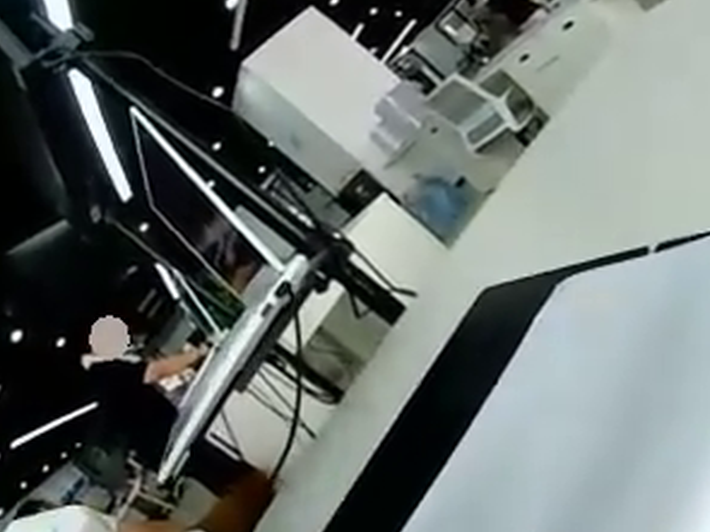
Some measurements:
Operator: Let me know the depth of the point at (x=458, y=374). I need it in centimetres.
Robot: The depth is 34.3 cm.
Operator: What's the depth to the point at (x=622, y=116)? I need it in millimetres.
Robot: 453 mm, roughly.
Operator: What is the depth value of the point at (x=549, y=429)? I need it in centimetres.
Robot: Depth: 20.8 cm.
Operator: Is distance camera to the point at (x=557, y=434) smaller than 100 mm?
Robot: Nope
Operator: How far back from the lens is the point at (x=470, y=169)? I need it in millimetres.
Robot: Roughly 3677 mm.
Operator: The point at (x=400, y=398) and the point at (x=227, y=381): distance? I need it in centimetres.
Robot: It's about 17.6 cm.
